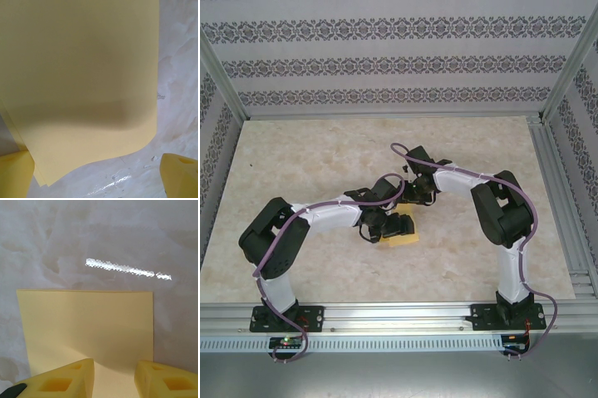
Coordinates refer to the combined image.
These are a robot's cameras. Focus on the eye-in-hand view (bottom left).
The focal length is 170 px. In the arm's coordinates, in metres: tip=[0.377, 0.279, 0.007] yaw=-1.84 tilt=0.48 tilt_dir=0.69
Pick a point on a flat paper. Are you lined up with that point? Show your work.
Flat paper: pixel (88, 322)
Going straight down, the gripper lands at: (120, 363)
Gap right in the picture ≈ -0.021 m
Gap up in the picture ≈ 0.022 m
Picture right, in the arm's axes = (cos(yaw), sin(yaw)) = (cos(-1.84), sin(-1.84)) = (-0.266, -0.964)
Picture up, in the arm's axes = (-sin(yaw), cos(yaw)) = (0.964, -0.266)
Move = gap right × picture right + gap up × picture up = -0.021 × (-0.266, -0.964) + 0.022 × (0.964, -0.266) = (0.027, 0.014) m
New position = tip + move = (0.377, 0.279) + (0.027, 0.014) = (0.404, 0.293) m
Length of the move = √(0.027² + 0.014²) = 0.030 m
Lined up (within 0.02 m)? 0.030 ≥ 0.02, so no
